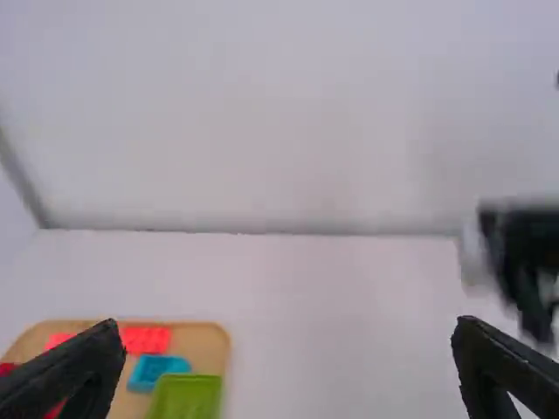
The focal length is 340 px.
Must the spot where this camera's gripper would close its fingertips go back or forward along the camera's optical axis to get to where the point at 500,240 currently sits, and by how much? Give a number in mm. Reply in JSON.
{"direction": "forward", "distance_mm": 82}

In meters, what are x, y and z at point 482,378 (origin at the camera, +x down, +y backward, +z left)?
(0.040, -0.081, -0.047)

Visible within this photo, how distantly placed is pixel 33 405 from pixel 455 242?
0.579 metres

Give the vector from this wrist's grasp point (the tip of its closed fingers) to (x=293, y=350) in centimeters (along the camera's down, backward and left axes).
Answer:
(13.0, -31.0, -0.8)

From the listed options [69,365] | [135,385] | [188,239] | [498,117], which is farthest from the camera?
[188,239]

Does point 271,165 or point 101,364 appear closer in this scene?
point 101,364

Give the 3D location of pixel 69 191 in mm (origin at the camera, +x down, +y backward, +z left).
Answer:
(-37, -592, 381)

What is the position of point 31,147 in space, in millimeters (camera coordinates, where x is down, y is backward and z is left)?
(-106, -543, 410)

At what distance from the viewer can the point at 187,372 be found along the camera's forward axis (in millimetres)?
371

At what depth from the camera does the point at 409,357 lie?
393mm

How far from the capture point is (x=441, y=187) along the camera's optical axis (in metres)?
0.530

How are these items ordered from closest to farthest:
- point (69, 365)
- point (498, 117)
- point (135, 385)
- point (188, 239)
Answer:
point (69, 365), point (135, 385), point (498, 117), point (188, 239)

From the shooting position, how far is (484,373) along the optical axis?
8.0 centimetres

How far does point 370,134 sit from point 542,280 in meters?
0.357

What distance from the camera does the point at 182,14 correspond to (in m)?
0.414

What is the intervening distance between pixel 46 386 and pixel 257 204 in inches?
20.21

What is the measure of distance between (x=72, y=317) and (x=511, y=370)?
52.0 cm

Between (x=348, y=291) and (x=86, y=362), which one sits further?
(x=348, y=291)

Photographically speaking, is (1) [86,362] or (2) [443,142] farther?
(2) [443,142]

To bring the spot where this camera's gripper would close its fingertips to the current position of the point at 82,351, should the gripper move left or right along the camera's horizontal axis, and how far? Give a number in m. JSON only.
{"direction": "left", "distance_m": 0.047}

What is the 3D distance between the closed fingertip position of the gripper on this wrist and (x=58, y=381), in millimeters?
54

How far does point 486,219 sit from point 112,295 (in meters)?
0.480

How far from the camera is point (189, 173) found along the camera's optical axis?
1.804ft

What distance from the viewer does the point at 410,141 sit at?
0.491m

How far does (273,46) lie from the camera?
1.406 feet

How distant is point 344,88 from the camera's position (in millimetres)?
453

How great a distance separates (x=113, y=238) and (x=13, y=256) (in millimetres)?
154
